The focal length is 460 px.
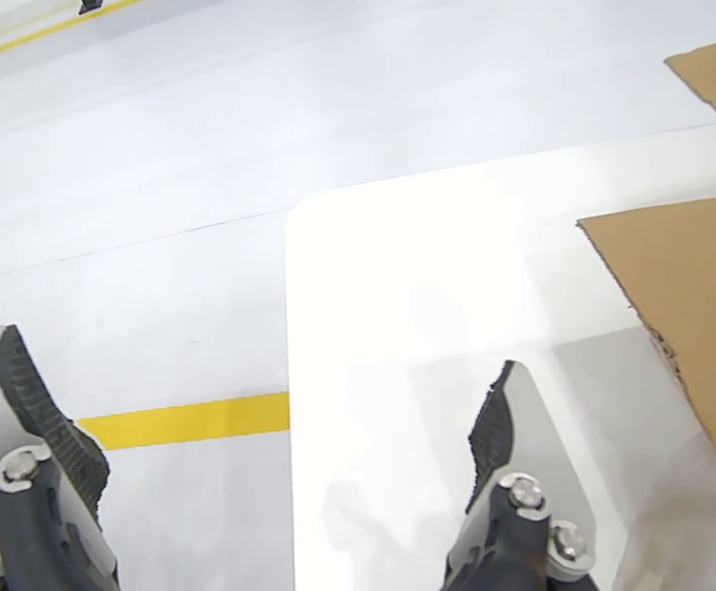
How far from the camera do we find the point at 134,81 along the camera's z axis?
186.9cm

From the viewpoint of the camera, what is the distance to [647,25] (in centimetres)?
168.4

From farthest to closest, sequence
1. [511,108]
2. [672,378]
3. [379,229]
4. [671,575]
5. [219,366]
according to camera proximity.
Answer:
[511,108] > [219,366] > [379,229] > [672,378] > [671,575]

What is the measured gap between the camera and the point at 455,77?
1.63 meters

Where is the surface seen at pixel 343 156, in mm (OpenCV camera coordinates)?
(-49, -429, 1484)

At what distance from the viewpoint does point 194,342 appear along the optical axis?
1168 millimetres

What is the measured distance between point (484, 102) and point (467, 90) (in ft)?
0.26

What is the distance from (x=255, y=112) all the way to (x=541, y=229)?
1.44 metres

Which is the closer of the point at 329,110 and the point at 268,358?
the point at 268,358

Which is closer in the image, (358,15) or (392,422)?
(392,422)

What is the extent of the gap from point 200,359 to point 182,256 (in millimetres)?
361

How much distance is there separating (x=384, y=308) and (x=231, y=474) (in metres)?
0.74

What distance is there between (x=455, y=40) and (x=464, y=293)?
1592mm

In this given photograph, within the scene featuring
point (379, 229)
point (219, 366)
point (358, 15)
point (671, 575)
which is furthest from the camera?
point (358, 15)

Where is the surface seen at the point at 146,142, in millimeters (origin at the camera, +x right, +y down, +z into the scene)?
(-781, -577, 1639)

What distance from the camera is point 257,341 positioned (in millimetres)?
1160

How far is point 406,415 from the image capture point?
375 mm

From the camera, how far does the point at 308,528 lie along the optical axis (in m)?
0.33

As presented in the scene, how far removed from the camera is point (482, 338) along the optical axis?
40.7 cm

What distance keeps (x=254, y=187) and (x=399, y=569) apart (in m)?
1.31

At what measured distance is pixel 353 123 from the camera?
1.56 metres

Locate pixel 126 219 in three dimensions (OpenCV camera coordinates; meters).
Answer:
(-0.765, -0.260, 1.438)

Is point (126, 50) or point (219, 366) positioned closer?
point (219, 366)
